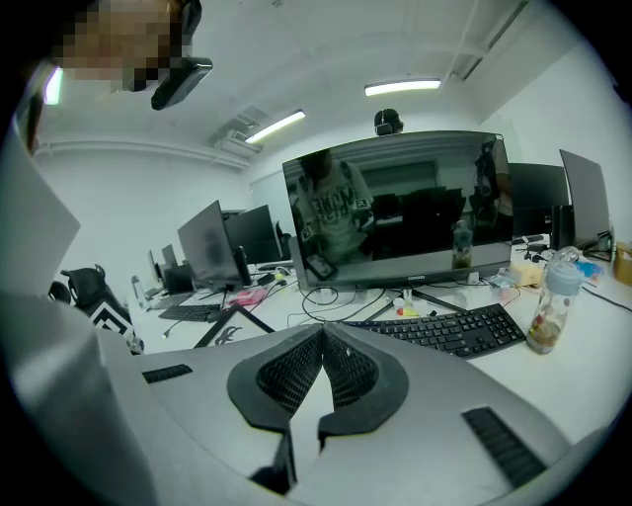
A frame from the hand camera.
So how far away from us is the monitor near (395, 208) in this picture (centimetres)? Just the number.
31.9
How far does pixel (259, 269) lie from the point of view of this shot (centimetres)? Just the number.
112.7
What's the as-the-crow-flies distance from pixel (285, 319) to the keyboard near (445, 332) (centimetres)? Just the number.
44.5
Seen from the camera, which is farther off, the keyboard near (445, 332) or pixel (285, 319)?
pixel (285, 319)
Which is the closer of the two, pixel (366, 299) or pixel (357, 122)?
pixel (366, 299)
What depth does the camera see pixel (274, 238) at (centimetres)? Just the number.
91.7
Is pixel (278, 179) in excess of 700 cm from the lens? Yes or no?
no
